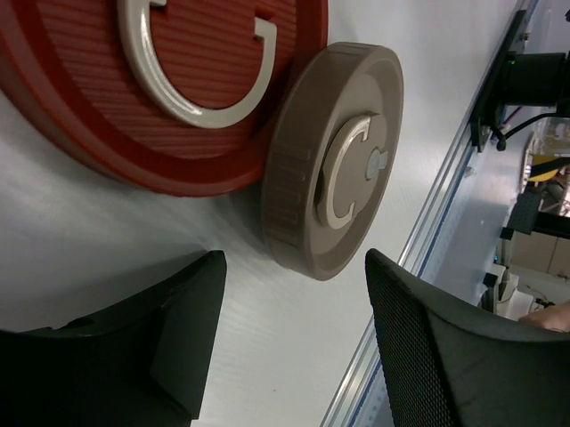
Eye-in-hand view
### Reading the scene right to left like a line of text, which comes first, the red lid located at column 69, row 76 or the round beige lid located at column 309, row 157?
The round beige lid.

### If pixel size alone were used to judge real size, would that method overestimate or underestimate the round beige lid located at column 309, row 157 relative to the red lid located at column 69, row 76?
Underestimate.

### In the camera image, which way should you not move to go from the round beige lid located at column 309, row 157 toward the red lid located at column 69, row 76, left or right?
Right.

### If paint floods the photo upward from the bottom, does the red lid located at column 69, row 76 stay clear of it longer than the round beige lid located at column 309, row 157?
Yes.

